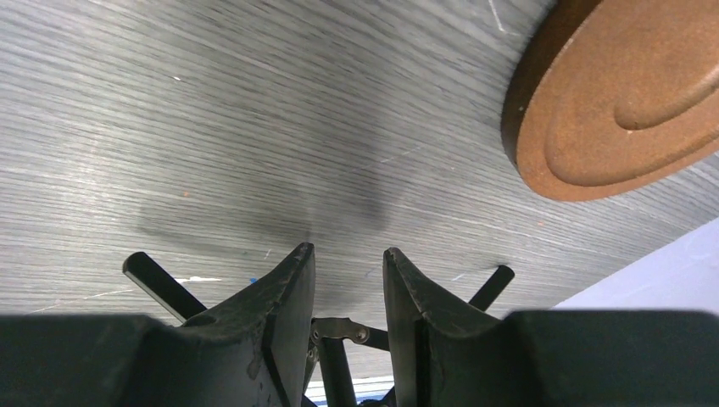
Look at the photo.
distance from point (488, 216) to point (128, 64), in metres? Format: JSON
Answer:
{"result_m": 0.145}
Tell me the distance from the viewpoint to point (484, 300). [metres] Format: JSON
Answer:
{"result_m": 0.194}
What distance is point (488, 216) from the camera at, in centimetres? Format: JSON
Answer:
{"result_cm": 16.6}
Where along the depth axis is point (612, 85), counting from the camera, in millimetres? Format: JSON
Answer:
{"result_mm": 107}
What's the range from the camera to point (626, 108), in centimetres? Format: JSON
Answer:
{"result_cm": 11.8}
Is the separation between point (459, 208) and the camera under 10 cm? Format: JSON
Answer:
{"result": false}
